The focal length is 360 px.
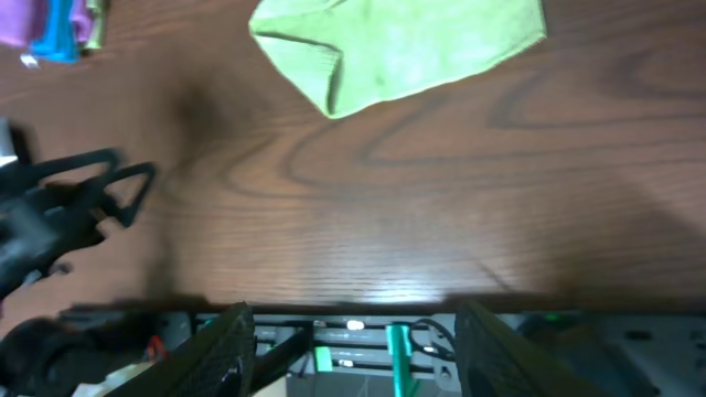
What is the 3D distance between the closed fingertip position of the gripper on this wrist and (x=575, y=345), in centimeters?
15.5

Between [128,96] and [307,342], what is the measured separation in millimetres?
443

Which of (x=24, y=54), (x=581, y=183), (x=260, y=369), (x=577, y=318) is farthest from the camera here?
(x=24, y=54)

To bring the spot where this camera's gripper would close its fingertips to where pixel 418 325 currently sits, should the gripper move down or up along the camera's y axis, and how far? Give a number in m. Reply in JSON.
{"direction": "down", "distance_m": 0.088}

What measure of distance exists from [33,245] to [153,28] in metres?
0.360

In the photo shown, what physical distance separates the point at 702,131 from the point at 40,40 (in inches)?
30.44

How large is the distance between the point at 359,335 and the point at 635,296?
24.6 cm

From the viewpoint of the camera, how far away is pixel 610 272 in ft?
0.962

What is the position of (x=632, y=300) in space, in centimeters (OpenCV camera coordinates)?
(22.9, 8.4, 28.7)

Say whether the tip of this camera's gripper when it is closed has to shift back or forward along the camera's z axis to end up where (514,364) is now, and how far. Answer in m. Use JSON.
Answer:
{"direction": "back", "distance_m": 0.032}

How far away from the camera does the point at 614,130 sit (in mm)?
292

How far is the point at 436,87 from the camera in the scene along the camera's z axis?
35.0 centimetres

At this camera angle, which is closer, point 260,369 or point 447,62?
point 260,369

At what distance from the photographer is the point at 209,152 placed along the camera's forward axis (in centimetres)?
46.7

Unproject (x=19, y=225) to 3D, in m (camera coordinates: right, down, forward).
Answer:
(-0.259, 0.023, 0.278)

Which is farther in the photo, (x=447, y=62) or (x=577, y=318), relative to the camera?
(x=447, y=62)

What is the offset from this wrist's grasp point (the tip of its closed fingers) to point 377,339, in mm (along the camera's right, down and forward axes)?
(29, 109, 267)

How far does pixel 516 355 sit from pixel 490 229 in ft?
0.932

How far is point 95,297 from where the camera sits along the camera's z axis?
0.564m

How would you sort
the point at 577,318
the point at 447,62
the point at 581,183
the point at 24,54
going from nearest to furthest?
the point at 577,318 < the point at 581,183 < the point at 447,62 < the point at 24,54

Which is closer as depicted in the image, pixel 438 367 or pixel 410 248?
pixel 438 367

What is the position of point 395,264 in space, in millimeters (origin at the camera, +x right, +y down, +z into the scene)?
(47, 69, 368)

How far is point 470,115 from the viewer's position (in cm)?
33.8

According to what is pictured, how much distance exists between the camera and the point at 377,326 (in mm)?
362

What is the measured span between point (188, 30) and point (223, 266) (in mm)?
321

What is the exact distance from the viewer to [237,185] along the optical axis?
44.9 centimetres

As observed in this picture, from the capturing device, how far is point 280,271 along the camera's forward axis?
0.423 m
